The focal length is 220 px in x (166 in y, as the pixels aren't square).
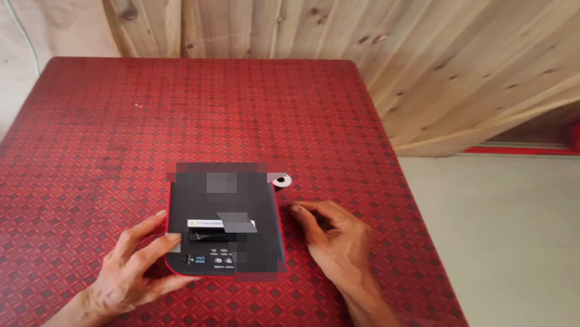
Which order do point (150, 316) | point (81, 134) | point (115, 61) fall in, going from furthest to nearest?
point (115, 61) → point (81, 134) → point (150, 316)

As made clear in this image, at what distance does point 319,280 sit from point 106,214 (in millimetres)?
326

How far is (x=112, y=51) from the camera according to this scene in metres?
0.49

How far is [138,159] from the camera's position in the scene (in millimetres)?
310

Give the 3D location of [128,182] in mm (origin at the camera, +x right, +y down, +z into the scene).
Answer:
(-242, 38, 284)

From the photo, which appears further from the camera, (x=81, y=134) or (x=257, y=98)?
(x=257, y=98)

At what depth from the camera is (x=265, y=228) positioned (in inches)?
9.20

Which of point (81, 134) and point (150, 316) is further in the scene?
point (81, 134)

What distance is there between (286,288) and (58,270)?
315mm

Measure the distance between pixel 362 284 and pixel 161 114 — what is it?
0.45 meters

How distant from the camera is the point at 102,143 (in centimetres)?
29.8

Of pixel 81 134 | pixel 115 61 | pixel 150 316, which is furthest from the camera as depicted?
pixel 115 61

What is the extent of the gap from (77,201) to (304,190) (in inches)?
14.63

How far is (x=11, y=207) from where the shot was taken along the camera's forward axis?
0.18m

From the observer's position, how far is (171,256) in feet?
0.60

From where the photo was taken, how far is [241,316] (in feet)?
0.88

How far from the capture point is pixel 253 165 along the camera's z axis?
0.869 feet

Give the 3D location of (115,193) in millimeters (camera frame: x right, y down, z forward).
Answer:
(-255, 61, 266)

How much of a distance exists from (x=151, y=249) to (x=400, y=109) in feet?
3.76

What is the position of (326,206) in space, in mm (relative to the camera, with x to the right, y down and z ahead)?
(44, 77, 343)

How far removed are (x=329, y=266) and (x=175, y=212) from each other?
20.8cm

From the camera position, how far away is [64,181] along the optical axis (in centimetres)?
23.8
